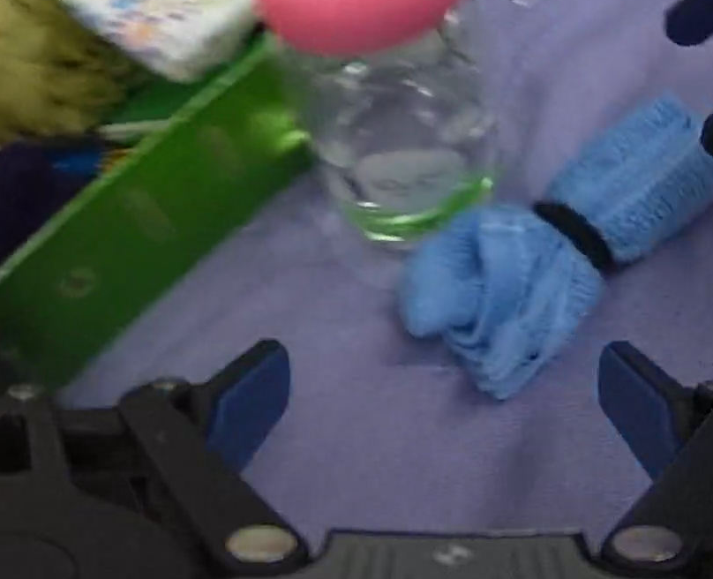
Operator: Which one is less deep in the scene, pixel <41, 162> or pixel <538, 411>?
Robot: pixel <538, 411>
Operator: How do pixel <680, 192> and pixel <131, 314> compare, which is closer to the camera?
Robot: pixel <680, 192>
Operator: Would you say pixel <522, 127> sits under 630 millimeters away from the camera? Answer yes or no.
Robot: yes
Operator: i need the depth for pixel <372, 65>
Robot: 173 millimeters
